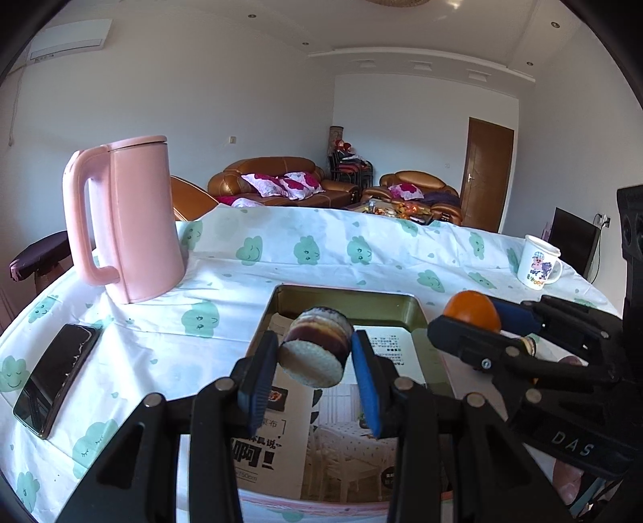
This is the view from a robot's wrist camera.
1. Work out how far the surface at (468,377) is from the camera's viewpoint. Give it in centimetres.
19.8 centimetres.
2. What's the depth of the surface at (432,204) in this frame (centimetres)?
325.1 centimetres.
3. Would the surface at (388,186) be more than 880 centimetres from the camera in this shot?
No.
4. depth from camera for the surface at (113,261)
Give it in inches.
9.3 inches.
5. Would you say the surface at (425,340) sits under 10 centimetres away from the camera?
No.
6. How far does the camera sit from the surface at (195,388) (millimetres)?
174 millimetres.
